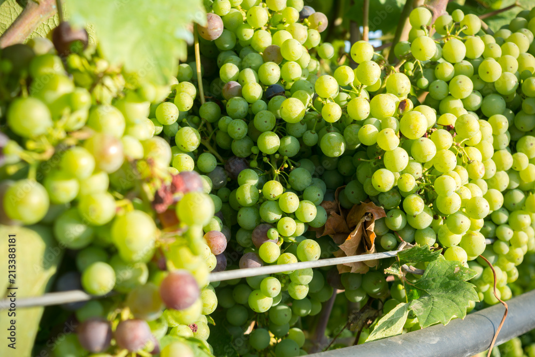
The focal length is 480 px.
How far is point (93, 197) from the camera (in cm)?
17.6
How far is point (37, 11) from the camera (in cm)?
22.4
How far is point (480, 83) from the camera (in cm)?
33.6
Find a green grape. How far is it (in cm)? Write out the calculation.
Pixel: (97, 208)
Edges: (78, 209), (115, 207)
Apparent span = sqrt((115 - 78)**2 + (209 - 207)**2) = 37 px
True span ~ 1.3 cm
Depth = focal length * true span / apparent span = 480 * 1.3 / 37 = 16.9 cm
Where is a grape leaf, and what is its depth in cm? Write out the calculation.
Pixel: (441, 292)
Edges: (414, 313), (471, 269)
Apparent span = sqrt((471 - 414)**2 + (313 - 269)**2) = 72 px
True span ~ 4.2 cm
Depth = focal length * true span / apparent span = 480 * 4.2 / 72 = 28.0 cm
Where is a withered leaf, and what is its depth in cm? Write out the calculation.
Pixel: (361, 236)
Edges: (352, 272), (368, 202)
Apparent span = sqrt((368 - 352)**2 + (272 - 202)**2) = 72 px
True span ~ 4.4 cm
Depth = focal length * true span / apparent span = 480 * 4.4 / 72 = 29.3 cm
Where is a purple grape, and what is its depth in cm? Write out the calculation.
Pixel: (179, 290)
Edges: (169, 308), (189, 272)
Apparent span = sqrt((189 - 169)**2 + (308 - 272)**2) = 41 px
True span ~ 1.5 cm
Depth = focal length * true span / apparent span = 480 * 1.5 / 41 = 17.6 cm
